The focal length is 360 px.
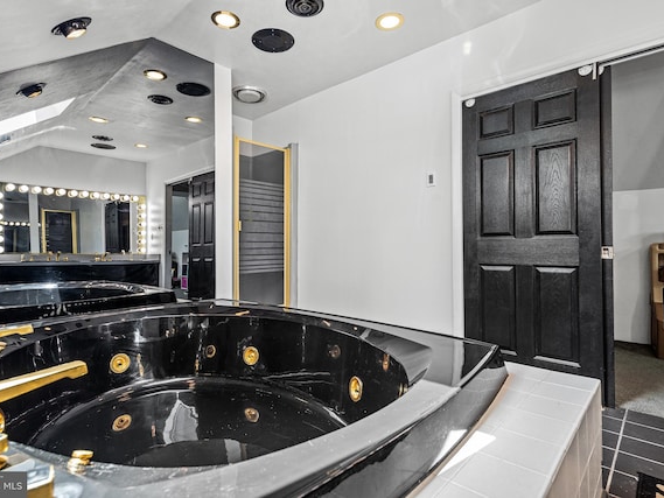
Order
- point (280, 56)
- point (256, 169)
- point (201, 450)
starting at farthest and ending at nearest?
point (256, 169)
point (280, 56)
point (201, 450)

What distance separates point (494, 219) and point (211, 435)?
1.93 meters

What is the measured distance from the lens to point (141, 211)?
5.83 ft

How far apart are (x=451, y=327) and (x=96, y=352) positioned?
1972 millimetres

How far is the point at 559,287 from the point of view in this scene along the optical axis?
2019 millimetres

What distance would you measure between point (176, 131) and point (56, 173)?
0.95m

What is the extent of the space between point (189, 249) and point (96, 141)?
923 mm

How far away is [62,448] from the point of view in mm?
1049

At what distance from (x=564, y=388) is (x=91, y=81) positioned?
2217mm

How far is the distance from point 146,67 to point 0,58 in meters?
1.06

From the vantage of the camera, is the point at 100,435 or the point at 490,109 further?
the point at 490,109

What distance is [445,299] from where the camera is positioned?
2394mm

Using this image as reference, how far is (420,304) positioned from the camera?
2.50m

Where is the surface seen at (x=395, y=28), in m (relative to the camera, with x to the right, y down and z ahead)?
(0.39, -1.39, 2.27)

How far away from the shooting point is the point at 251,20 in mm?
2154

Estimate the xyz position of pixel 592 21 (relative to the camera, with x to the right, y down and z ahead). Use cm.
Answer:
(135, -119, 191)

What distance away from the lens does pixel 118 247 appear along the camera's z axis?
5.58 ft

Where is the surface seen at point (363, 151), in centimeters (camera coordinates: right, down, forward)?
(24, -77, 282)

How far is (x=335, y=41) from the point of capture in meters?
2.38

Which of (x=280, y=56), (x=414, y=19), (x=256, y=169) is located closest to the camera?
(x=414, y=19)

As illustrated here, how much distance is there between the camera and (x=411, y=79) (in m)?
2.57

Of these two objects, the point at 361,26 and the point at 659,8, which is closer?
the point at 659,8
